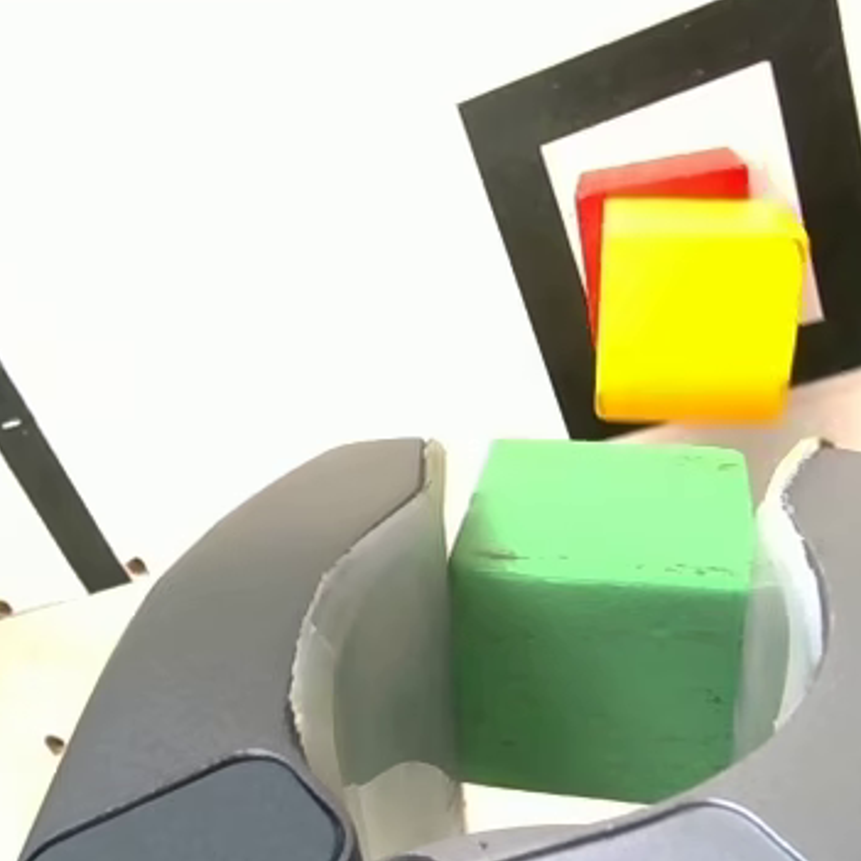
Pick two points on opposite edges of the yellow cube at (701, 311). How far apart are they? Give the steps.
Physical size ≈ 3.9 cm
Edges: (603, 308), (799, 315)
Apparent size = √((799 − 603)² + (315 − 308)²) = 196 px
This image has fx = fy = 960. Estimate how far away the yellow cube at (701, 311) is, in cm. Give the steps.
Distance from the camera = focal length × physical size ÷ apparent size = 960 × 3.9 ÷ 196 = 19.1 cm
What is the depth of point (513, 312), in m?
0.28
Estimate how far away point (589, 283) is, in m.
0.25
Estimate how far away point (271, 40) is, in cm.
25.8
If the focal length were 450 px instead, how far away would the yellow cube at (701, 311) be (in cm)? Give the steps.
Distance from the camera = focal length × physical size ÷ apparent size = 450 × 3.9 ÷ 196 = 9.0 cm
